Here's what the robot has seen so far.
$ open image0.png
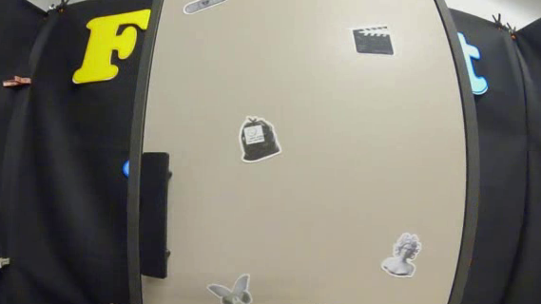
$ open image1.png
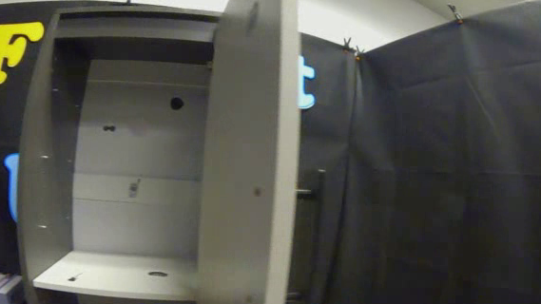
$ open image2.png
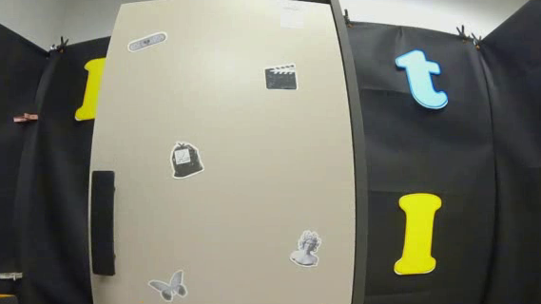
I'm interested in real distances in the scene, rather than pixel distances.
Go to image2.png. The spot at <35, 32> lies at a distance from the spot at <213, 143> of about 1327 mm.
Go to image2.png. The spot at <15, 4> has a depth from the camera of 846 mm.
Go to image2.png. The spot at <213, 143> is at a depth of 390 mm.
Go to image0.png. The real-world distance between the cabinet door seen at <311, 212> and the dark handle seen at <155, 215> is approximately 150 mm.
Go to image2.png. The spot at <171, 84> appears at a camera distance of 412 mm.
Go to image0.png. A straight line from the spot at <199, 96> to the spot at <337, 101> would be 142 mm long.
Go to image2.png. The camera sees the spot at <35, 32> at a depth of 998 mm.
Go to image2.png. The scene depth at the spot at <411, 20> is 1137 mm.
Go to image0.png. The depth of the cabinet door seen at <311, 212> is 278 mm.
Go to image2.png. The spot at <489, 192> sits 883 mm from the camera.
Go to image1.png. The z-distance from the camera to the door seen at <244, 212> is 250 mm.
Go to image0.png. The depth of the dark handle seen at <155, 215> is 272 mm.
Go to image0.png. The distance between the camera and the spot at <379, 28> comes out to 302 mm.
